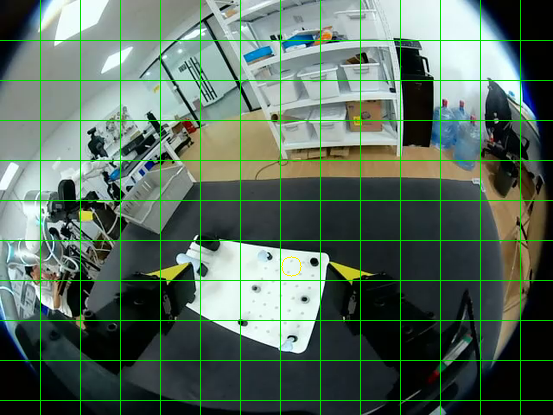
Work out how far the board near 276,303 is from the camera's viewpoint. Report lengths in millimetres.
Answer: 243
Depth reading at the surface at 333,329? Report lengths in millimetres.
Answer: 190
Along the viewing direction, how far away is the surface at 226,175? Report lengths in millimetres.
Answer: 2087
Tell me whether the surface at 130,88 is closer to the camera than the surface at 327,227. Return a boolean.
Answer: False
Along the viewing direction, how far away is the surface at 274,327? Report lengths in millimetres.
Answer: 217
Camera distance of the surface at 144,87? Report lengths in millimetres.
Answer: 3193
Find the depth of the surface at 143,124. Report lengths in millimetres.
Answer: 3458
